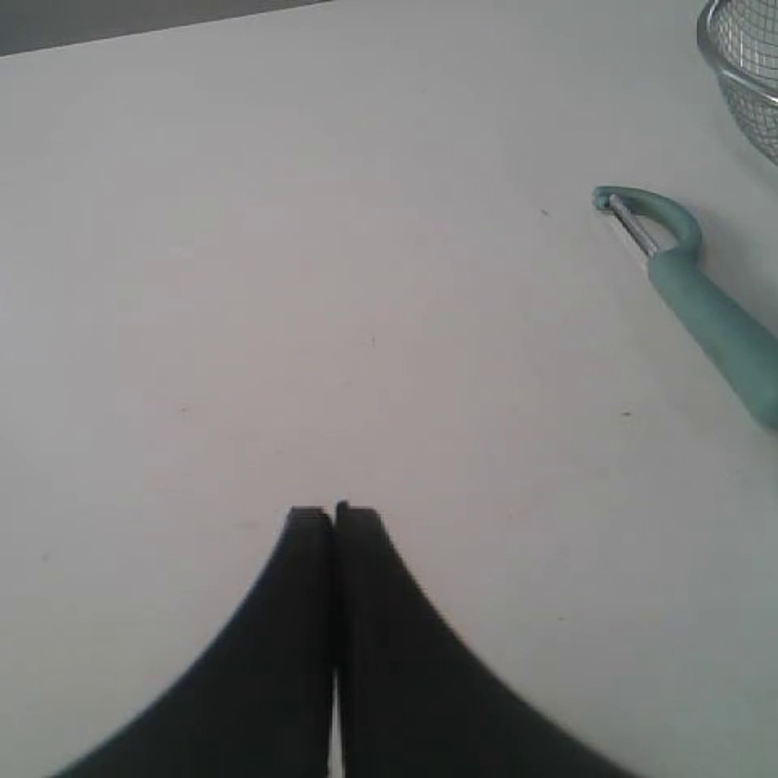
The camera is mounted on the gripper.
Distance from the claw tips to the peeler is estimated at 245 mm.
